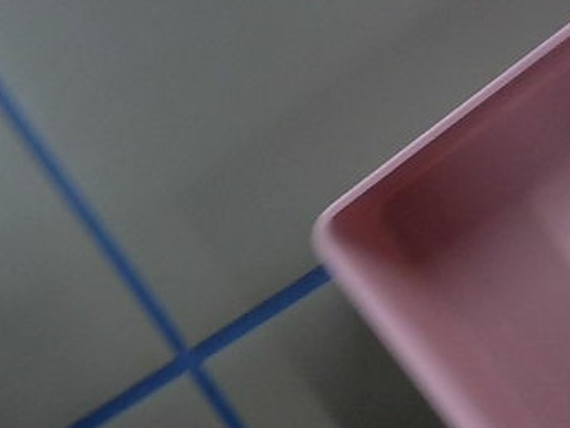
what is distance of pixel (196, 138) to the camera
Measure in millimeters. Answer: Somewhere near 416 millimeters.
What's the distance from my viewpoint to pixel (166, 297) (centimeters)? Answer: Maybe 42.7 centimeters.
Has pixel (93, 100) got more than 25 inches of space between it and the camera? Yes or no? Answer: no
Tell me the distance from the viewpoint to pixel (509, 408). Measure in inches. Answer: Roughly 15.1 inches.
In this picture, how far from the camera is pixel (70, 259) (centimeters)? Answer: Roughly 43.6 centimeters from the viewpoint.
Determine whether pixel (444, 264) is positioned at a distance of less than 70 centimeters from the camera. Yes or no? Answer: yes
